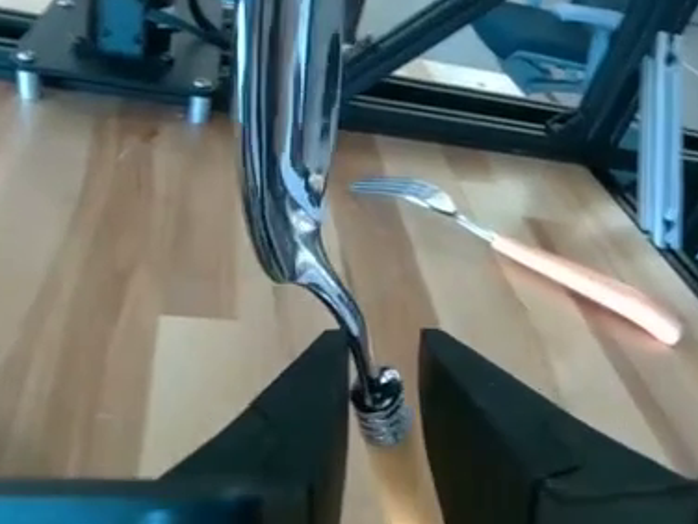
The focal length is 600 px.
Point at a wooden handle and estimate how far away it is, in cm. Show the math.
Pixel: (593, 285)
Opposite edges: (506, 238), (681, 333)
Span in pixels = √((681 - 506)² + (333 - 238)²) = 199 px
Actual span ≈ 10.5 cm
Depth = focal length · actual span / span in pixels = 600 · 10.5 / 199 = 31.7 cm
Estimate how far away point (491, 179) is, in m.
0.429
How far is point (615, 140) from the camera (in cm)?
46.8
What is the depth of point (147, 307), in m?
0.260
